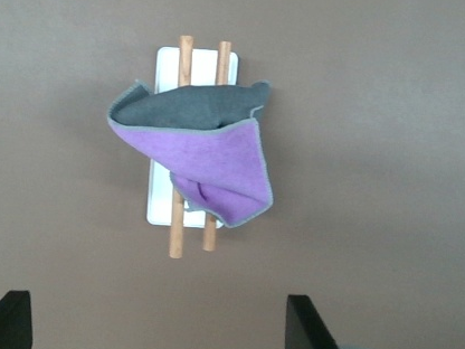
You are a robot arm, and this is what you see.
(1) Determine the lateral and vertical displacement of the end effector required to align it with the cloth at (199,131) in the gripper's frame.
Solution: right: 2.2 cm; up: 6.3 cm
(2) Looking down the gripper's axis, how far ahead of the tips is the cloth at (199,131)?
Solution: 27.3 cm
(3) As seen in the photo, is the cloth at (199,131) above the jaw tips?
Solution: yes
